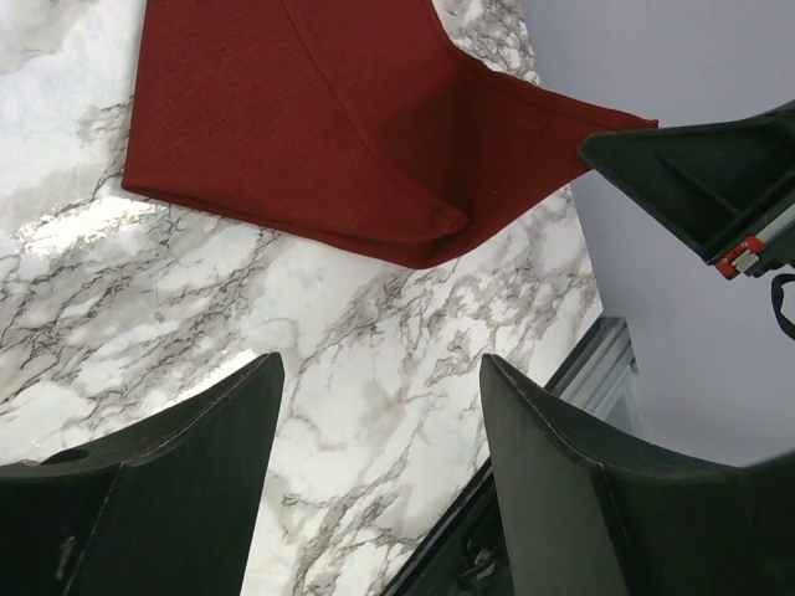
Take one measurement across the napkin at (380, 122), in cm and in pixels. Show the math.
Physical span: about 25.4 cm
Edges: (139, 57), (578, 177)
Span in pixels = sqrt((578 - 139)^2 + (177 - 57)^2) = 455 px
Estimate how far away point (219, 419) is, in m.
0.10
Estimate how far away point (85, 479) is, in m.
0.06
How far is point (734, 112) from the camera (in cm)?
48.4
